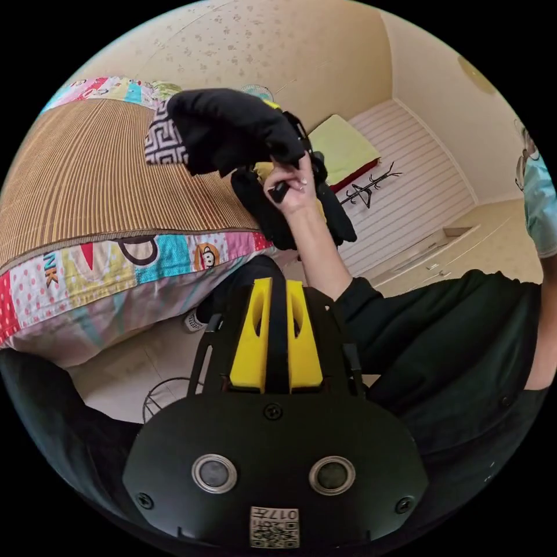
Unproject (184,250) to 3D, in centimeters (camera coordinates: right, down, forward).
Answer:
(-18.7, -6.5, 28.0)

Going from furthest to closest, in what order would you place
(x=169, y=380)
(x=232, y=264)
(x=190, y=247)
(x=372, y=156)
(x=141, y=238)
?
(x=372, y=156) > (x=169, y=380) > (x=232, y=264) > (x=190, y=247) > (x=141, y=238)

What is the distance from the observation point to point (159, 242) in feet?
0.779

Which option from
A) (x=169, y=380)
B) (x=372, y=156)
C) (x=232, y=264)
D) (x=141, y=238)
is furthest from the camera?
(x=372, y=156)

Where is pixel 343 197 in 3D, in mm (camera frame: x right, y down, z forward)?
(936, -1296, 2158)

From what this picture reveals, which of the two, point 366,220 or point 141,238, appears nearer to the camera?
point 141,238

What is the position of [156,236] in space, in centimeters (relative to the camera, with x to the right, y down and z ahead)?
(-22.1, -8.4, 23.3)

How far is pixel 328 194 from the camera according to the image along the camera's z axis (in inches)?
26.20

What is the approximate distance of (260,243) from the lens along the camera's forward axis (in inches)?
19.32

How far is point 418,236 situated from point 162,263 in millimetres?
2946

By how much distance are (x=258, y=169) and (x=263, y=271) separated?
1.102 feet

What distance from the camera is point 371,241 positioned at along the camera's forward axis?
228.0 centimetres

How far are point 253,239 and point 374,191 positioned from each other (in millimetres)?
2466

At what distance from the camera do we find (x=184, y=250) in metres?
0.282

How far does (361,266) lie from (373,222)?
0.730 metres

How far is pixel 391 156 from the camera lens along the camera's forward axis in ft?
5.600

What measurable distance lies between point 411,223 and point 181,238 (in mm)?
2853

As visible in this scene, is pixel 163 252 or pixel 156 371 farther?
pixel 156 371

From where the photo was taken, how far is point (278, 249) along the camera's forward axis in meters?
0.568

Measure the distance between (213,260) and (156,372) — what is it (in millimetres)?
665

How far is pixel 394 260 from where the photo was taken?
2.137 metres

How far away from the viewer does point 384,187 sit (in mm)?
1913

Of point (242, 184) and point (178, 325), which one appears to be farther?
point (178, 325)
